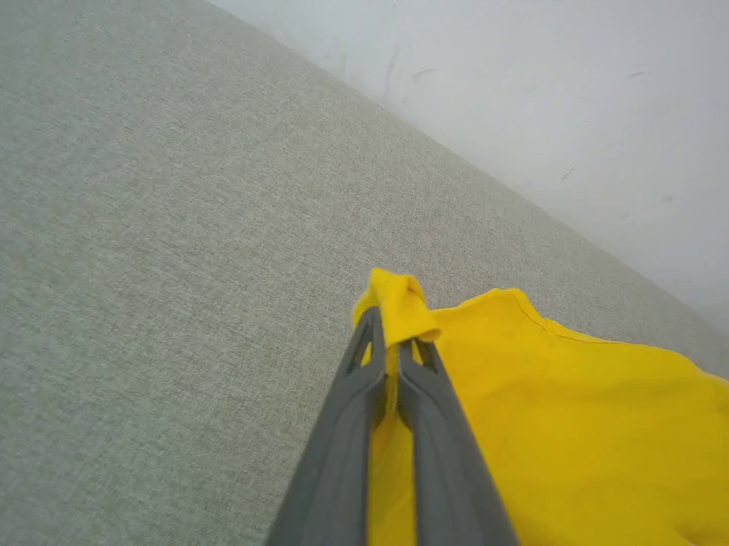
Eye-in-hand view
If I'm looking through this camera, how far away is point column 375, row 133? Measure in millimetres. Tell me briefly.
The estimated depth of point column 375, row 133 from the camera is 314 mm.
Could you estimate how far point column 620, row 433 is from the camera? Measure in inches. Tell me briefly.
Seen from the camera, point column 620, row 433 lies at a depth of 7.8 in.
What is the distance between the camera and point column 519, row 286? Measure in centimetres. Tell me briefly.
From the viewpoint of this photo, point column 519, row 286 is 25.9 cm away.
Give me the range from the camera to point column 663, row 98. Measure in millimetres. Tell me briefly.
From the lens, point column 663, row 98 is about 365 mm away.
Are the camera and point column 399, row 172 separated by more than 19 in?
No
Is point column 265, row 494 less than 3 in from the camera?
No
